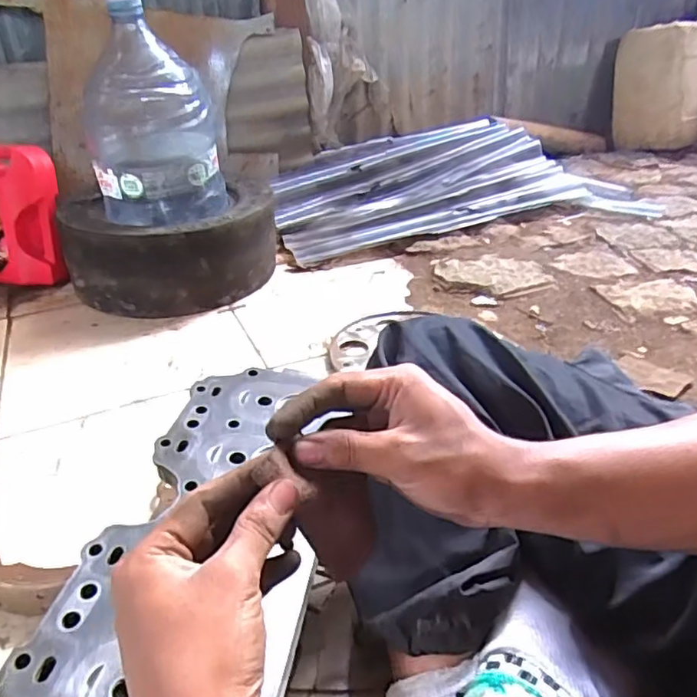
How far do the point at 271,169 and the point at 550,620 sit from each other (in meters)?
1.250

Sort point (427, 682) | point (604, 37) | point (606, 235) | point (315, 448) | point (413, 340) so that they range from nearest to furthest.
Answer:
point (315, 448), point (427, 682), point (413, 340), point (606, 235), point (604, 37)

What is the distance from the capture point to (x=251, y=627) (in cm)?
25.8

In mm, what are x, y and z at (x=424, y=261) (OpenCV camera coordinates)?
(167, -200, 1322)

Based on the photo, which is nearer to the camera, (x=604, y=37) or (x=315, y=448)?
(x=315, y=448)

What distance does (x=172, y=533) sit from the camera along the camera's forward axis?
0.294m

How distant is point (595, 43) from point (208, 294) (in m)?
1.719

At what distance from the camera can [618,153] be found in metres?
1.989

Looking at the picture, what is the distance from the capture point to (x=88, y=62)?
3.925 ft

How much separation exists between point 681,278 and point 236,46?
111.0cm

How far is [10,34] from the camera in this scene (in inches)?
47.04

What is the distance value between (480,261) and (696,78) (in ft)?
4.317

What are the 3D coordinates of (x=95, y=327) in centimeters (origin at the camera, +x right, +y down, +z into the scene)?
(-47.5, -4.3, 107.4)

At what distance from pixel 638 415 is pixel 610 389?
3.6cm

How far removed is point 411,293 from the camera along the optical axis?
1.205 meters

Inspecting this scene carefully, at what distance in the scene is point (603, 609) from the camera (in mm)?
435

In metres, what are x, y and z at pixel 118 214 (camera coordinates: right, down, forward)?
(-0.485, -0.284, 1.193)

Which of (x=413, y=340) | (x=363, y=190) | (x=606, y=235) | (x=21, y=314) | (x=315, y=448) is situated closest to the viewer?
(x=315, y=448)

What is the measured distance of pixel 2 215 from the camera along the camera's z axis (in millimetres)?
1120

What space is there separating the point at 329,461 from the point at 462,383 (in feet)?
0.630

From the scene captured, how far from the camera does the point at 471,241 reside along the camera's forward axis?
1396 mm

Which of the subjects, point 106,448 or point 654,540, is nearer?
point 654,540
